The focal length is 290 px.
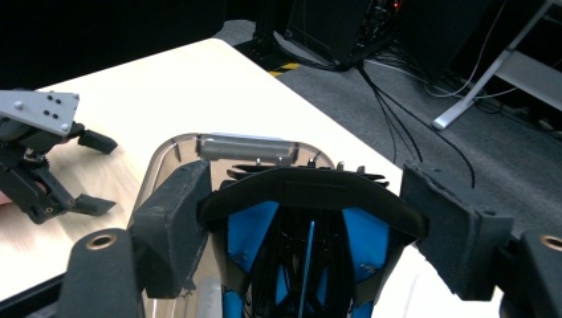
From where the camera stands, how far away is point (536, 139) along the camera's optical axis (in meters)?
1.70

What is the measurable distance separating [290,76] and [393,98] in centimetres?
62.6

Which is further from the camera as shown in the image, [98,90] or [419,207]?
[98,90]

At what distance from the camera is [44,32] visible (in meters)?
0.83

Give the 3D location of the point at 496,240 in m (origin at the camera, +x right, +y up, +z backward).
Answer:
(0.049, -0.019, -0.065)

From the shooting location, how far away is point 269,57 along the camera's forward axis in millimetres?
1734

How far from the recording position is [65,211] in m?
0.29

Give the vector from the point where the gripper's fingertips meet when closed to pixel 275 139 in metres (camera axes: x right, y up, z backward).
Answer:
(-0.014, 0.025, -0.170)

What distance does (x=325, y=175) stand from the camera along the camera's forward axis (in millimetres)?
77

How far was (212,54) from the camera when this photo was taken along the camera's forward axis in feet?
1.92

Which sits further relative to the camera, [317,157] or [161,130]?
[161,130]

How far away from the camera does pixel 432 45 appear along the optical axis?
1.68 m

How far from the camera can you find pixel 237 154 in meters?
0.28

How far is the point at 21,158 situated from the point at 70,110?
6.3 cm

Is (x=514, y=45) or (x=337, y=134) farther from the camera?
(x=514, y=45)

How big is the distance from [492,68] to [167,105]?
177.5 cm

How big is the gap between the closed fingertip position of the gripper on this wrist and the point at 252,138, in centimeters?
17.3

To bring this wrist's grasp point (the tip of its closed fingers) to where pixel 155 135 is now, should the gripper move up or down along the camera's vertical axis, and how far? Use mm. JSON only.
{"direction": "up", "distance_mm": 41}

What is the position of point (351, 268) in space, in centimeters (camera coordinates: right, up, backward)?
(2.1, -3.2, -8.4)

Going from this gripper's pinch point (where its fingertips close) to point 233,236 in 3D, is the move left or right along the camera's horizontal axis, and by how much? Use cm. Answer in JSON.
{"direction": "left", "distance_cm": 2.2}

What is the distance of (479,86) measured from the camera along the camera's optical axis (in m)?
1.64

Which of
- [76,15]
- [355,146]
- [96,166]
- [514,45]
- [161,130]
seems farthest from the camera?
[514,45]

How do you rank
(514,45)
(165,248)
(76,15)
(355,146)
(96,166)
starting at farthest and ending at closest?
(514,45) > (76,15) > (355,146) > (96,166) > (165,248)

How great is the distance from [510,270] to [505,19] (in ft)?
6.94

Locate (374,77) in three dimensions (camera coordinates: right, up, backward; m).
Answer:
(0.599, 0.519, -1.835)

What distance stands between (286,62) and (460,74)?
1.18 meters

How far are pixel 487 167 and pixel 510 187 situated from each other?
13.6 centimetres
